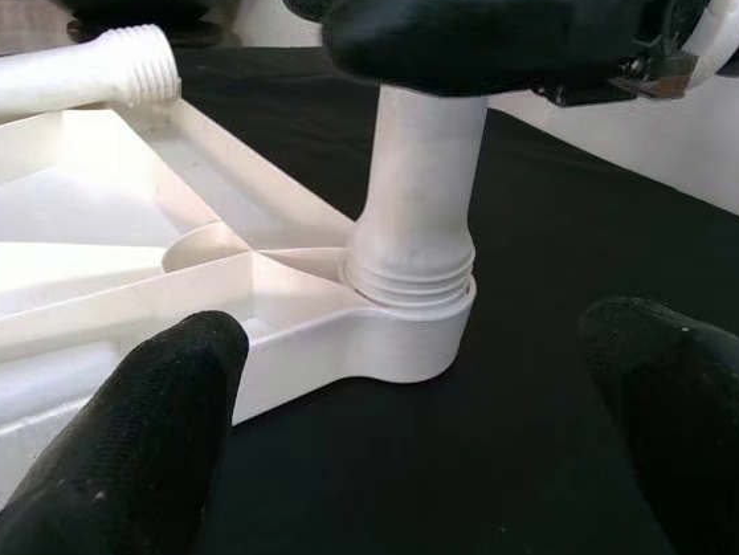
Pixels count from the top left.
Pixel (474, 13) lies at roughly 9.6 centimetres from the camera.
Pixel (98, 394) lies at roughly 7.0 centimetres from the camera.
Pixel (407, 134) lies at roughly 17.8 centimetres from the camera.
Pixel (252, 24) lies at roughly 97.5 centimetres from the camera.
